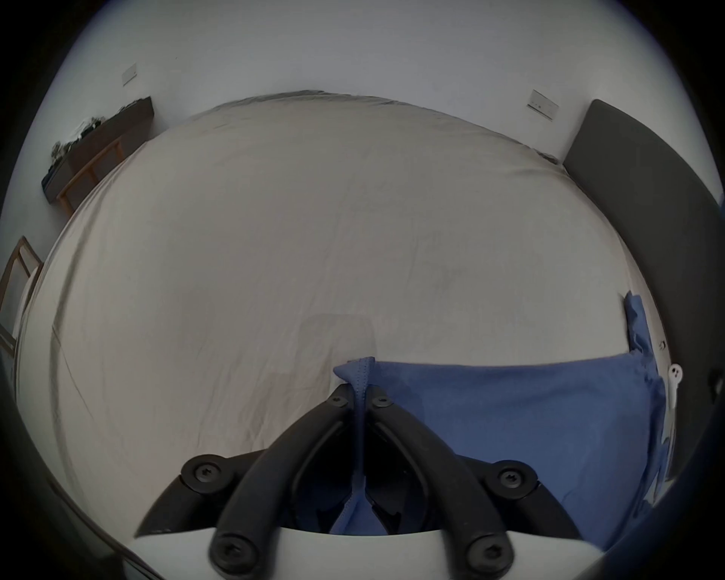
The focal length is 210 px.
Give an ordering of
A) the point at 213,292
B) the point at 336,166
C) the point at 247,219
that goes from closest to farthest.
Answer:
the point at 213,292 < the point at 247,219 < the point at 336,166

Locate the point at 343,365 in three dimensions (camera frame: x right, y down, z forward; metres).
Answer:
(-0.012, 0.045, 0.125)

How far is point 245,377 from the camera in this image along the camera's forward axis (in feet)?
0.373

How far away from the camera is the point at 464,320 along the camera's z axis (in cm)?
15.0

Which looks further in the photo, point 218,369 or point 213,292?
point 213,292

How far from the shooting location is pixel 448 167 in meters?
0.298

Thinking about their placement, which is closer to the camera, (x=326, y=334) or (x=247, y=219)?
(x=326, y=334)

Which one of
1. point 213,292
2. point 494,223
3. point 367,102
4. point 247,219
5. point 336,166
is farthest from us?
point 367,102

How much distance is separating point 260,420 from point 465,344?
5.62 inches

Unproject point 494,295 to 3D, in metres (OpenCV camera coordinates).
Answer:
(0.115, 0.003, 0.166)

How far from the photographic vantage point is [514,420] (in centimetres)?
11.4

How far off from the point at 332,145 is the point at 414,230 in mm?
230

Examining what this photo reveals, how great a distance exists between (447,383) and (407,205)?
180mm

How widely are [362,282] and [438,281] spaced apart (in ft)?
0.204

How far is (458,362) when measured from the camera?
132 millimetres

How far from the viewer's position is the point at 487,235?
210 millimetres

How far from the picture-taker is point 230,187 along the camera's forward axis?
21.7 cm

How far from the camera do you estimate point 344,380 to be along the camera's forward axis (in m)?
0.118

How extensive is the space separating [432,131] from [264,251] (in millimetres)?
522

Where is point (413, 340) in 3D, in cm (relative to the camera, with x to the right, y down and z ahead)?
(3.4, 3.3, 13.9)

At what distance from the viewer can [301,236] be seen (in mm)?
178

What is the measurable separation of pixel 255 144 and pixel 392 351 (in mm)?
404

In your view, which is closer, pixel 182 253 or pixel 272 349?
pixel 272 349
